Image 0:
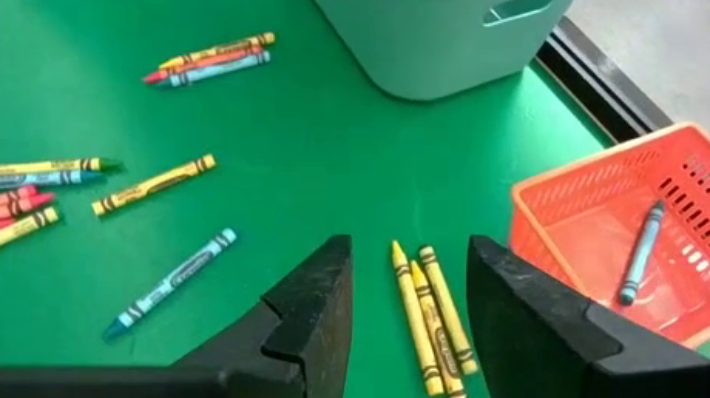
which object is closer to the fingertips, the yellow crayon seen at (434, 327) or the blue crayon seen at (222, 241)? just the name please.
the yellow crayon
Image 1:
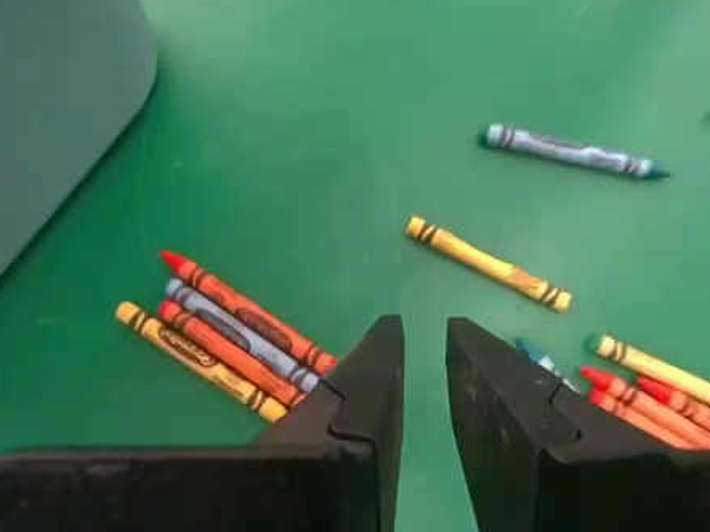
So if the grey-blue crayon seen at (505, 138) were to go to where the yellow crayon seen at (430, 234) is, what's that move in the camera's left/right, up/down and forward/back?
left: 3.7 cm, then down: 4.6 cm, then back: 1.1 cm
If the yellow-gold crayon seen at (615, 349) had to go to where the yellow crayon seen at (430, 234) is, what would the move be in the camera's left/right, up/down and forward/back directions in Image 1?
left: 8.0 cm, then up: 5.0 cm, then forward: 0.9 cm
